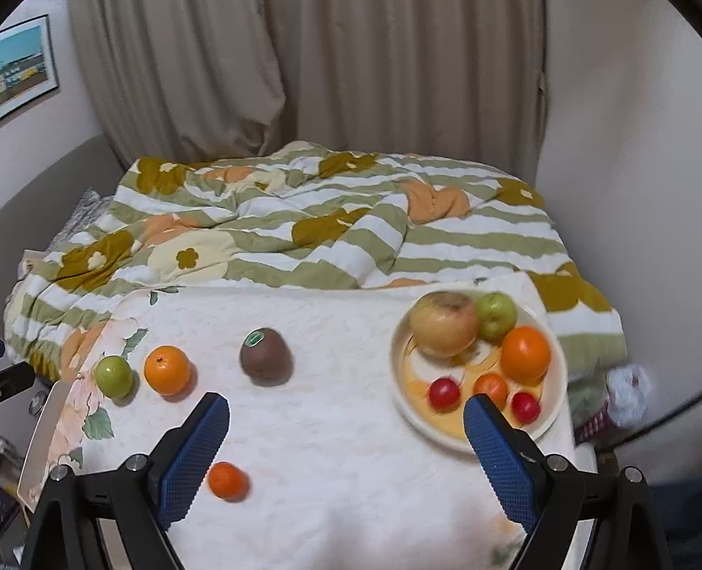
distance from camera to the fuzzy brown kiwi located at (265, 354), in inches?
11.8
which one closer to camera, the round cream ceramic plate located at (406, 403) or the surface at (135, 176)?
round cream ceramic plate located at (406, 403)
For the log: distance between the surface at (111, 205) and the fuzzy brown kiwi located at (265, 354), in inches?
44.5
